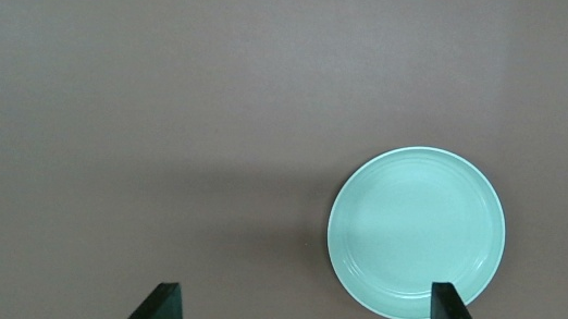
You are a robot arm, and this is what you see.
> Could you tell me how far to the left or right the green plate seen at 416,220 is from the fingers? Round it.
10 cm to the right
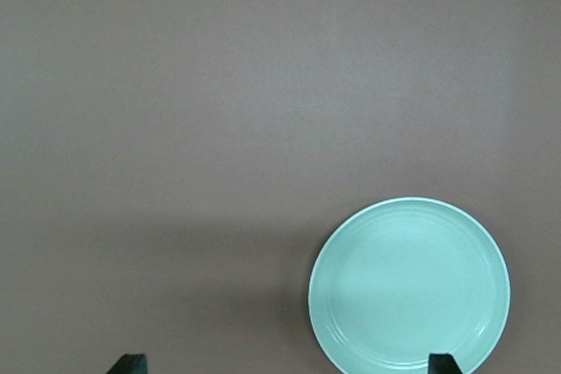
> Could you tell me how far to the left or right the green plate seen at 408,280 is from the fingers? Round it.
10 cm to the right
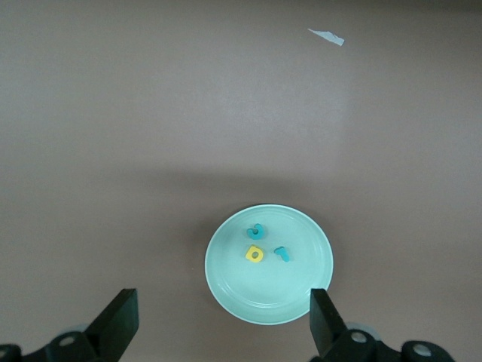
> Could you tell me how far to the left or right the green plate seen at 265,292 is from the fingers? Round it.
5 cm to the right
